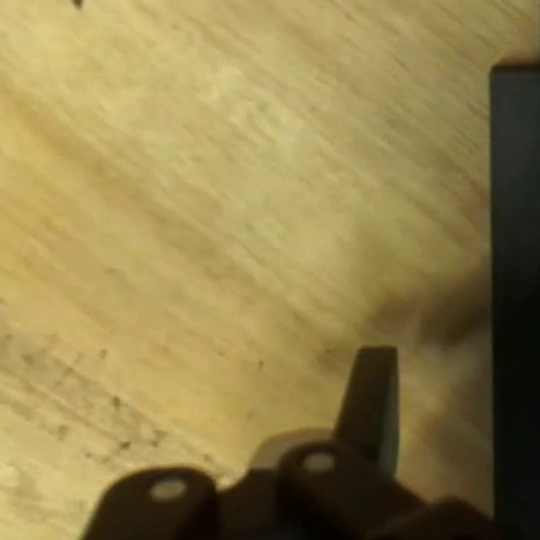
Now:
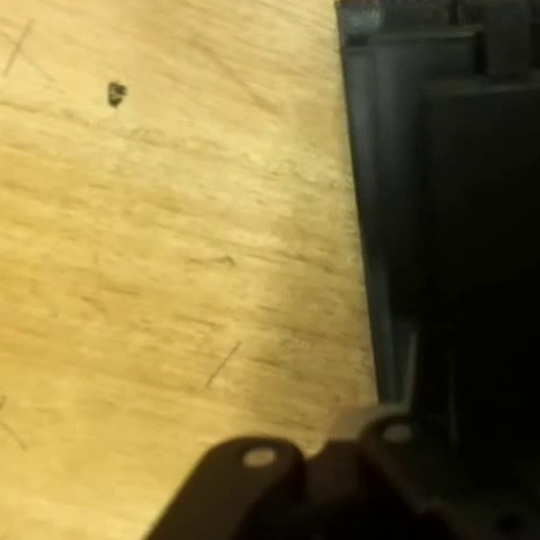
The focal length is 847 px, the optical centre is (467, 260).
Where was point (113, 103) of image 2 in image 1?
out of view
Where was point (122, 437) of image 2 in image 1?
out of view
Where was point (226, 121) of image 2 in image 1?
out of view
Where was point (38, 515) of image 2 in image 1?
out of view
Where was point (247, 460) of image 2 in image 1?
on the gripper
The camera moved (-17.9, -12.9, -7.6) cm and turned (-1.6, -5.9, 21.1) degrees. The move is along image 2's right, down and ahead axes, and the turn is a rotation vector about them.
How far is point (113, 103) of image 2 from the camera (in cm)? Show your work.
Same point in image 1: out of view, so can't triangulate
Estimated depth ≈ 19.8 cm
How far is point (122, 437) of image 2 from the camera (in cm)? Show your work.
Same point in image 1: out of view, so can't triangulate
Estimated depth ≈ 23.3 cm
